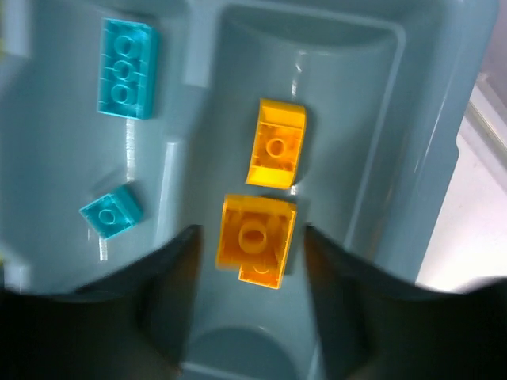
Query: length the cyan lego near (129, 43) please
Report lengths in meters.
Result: 0.064 meters
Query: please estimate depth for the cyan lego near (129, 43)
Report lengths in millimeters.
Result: 213 millimeters
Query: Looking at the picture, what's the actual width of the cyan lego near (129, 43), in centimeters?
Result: 3.7 centimeters
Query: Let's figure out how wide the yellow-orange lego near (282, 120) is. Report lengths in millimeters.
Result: 32 millimeters
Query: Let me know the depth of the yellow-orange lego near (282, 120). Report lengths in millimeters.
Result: 211 millimeters
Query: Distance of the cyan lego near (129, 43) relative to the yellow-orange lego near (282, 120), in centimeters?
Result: 11.8 centimeters
